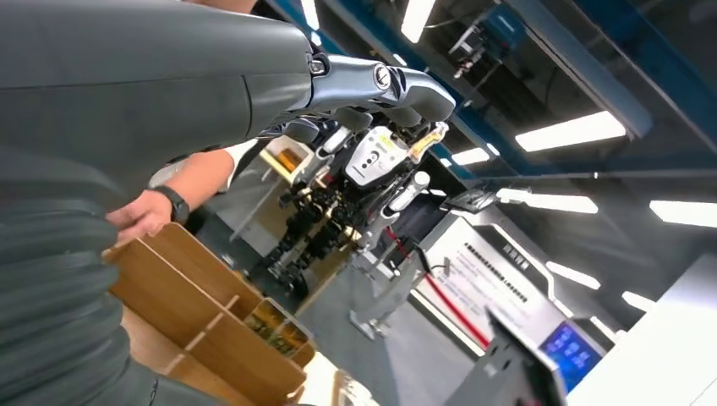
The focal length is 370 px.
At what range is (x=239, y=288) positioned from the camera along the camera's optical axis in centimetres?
33.2

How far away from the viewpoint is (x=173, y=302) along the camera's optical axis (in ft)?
0.993

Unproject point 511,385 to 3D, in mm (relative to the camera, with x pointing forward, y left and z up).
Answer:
(1333, -564, -658)

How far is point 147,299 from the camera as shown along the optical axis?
11.88 inches

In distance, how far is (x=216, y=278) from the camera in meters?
0.331

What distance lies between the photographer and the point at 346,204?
2.323m

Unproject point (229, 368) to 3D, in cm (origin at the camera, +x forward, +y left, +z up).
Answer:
(31.5, 11.1, -14.0)

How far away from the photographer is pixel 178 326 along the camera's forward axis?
306mm

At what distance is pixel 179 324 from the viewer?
0.306 m

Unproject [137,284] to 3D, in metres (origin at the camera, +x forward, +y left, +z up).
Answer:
(0.299, 0.182, -0.065)

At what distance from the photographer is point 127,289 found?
0.300m

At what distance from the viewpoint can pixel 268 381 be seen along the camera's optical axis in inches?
12.47
